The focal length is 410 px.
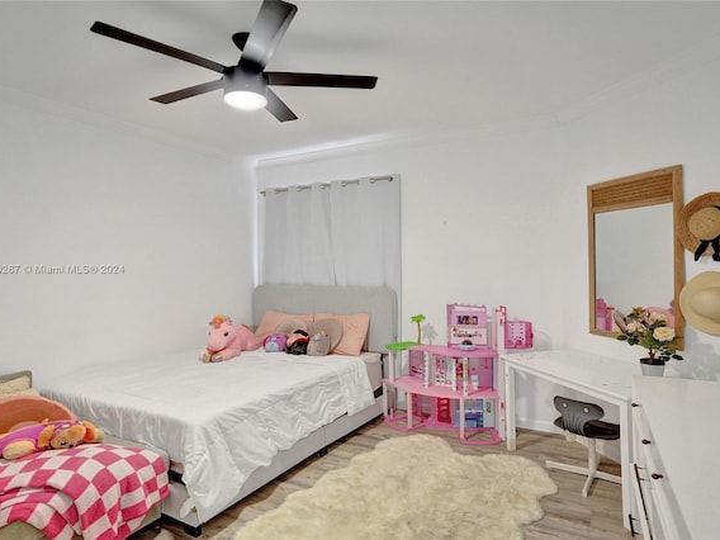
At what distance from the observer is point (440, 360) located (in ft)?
11.7

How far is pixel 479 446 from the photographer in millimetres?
3147

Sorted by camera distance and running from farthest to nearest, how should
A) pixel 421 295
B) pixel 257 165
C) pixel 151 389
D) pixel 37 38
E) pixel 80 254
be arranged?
pixel 257 165, pixel 421 295, pixel 80 254, pixel 151 389, pixel 37 38

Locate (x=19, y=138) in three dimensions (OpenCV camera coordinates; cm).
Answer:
(-230, -89, 285)

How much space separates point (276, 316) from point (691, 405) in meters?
3.46

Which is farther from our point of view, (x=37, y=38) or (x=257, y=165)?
(x=257, y=165)

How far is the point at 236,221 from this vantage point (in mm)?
4581

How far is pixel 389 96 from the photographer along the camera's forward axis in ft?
9.66

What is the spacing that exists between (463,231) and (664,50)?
187 cm

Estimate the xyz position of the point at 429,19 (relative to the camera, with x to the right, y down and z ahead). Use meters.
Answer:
(0.34, -1.22, 2.00)

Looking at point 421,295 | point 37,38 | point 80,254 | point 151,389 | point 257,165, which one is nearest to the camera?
point 37,38

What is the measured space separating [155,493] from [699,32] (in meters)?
3.67

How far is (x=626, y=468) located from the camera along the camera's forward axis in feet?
6.89

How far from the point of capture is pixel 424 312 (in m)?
3.91

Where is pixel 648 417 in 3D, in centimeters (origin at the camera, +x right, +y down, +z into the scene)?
(108, 55, 152)

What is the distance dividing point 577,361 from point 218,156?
380cm

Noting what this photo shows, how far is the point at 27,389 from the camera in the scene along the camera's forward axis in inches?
108

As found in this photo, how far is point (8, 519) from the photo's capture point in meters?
1.69

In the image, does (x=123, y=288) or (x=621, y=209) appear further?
(x=123, y=288)

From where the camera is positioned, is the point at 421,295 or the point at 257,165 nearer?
the point at 421,295

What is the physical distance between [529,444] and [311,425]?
1.68 metres

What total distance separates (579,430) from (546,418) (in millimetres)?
1051

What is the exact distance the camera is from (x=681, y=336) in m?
2.40
